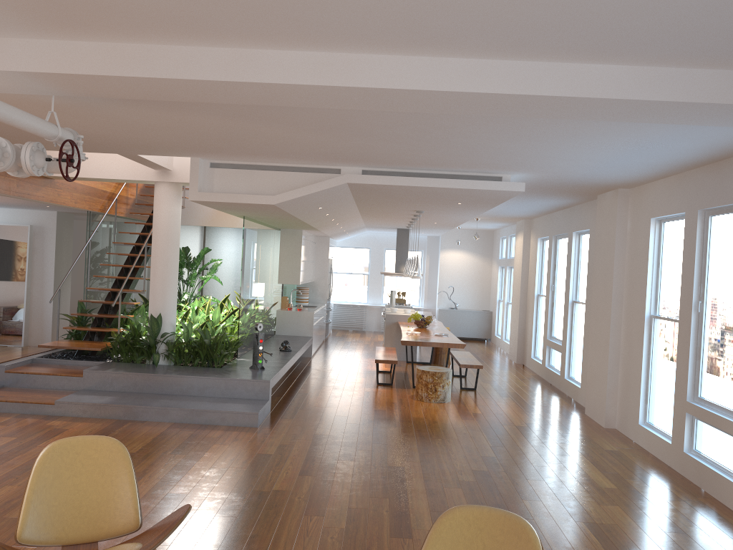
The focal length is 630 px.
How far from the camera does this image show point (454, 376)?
33.2ft

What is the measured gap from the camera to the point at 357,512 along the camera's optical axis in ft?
14.3

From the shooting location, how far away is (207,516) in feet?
13.6

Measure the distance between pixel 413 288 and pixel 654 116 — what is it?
13.0m

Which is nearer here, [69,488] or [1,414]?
[69,488]

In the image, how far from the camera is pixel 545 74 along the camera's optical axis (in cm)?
329

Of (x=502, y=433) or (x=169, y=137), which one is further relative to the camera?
(x=502, y=433)

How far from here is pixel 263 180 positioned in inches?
260

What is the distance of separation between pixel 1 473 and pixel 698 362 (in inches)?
225

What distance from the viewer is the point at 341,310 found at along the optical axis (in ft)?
53.9

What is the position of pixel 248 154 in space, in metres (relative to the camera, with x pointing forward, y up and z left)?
(6.12, 1.16, 1.14)

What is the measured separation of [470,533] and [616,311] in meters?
5.23

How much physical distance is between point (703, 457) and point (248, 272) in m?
5.90

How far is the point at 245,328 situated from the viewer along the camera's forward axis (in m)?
8.82

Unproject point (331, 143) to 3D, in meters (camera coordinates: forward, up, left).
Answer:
(5.35, 1.11, 0.30)

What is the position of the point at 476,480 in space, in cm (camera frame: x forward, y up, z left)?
(516, -167, -89)

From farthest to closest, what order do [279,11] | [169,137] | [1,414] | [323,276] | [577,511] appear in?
1. [323,276]
2. [1,414]
3. [169,137]
4. [577,511]
5. [279,11]

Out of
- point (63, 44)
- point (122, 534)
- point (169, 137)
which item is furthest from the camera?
point (169, 137)

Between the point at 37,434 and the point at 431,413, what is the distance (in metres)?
4.11

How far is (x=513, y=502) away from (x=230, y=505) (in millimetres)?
2054

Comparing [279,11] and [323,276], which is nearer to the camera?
[279,11]

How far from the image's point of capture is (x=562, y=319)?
9.73 metres

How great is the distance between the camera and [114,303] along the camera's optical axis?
7.90m
